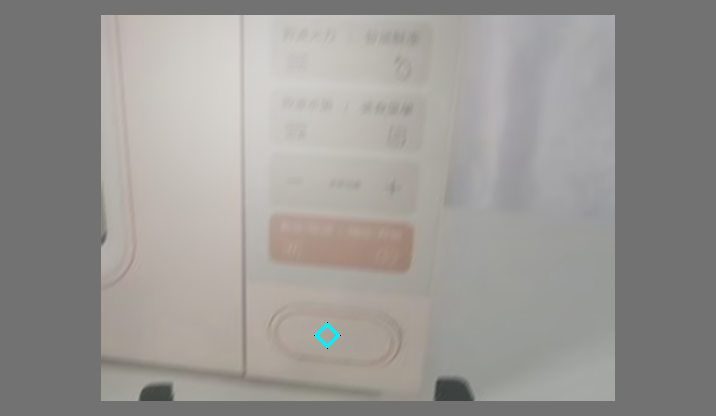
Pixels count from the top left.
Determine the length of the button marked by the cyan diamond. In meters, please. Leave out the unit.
0.058
